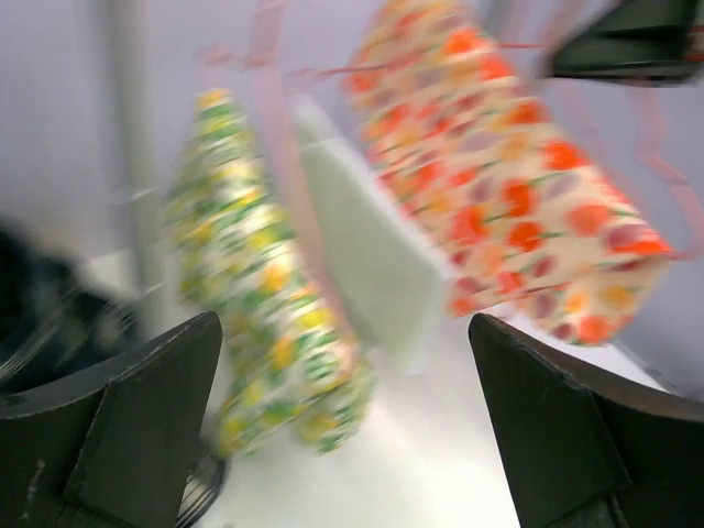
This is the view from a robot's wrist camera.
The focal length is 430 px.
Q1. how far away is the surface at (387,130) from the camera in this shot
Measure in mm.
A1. 487 mm

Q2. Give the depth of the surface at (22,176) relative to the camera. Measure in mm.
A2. 554 mm

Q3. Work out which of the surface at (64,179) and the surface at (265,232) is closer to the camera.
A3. the surface at (265,232)

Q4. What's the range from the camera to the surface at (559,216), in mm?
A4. 341 mm

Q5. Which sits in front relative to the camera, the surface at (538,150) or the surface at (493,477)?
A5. the surface at (538,150)

